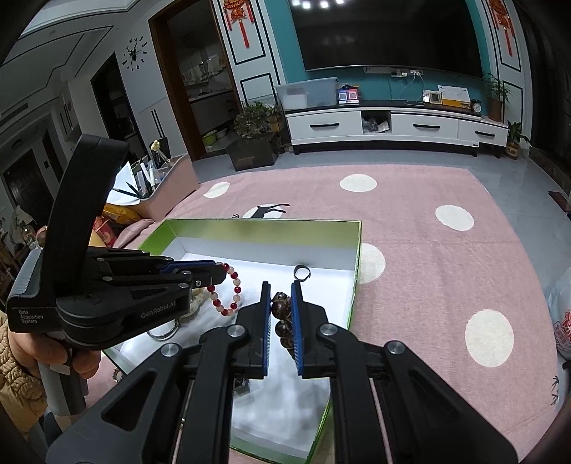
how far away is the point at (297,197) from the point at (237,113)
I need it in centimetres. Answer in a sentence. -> The actual distance between the point at (237,113) and the point at (297,197) is close to 380.4 centimetres.
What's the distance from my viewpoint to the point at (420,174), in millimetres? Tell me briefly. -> The point at (420,174) sits 376 millimetres from the camera.
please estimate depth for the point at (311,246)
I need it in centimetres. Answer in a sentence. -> In this image, the depth of the point at (311,246) is roughly 23.9 centimetres.
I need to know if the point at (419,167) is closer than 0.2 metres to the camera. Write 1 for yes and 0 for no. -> 0
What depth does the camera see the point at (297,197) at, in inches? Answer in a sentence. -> From the viewpoint of this photo, the point at (297,197) is 15.9 inches away.
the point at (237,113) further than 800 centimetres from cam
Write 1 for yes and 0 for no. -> 0
